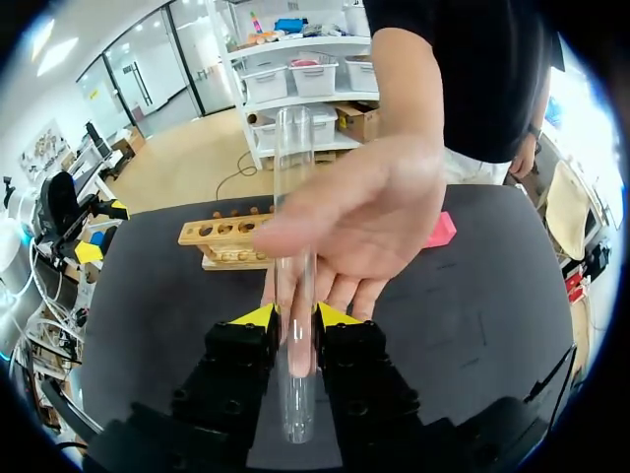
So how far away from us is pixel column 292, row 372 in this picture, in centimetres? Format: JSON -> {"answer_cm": 8}
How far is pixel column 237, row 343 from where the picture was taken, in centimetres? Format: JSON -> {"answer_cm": 7}
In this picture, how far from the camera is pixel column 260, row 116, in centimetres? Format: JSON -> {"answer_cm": 146}
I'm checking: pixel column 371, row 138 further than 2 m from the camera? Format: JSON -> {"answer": false}
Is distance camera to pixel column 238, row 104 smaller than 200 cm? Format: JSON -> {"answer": true}
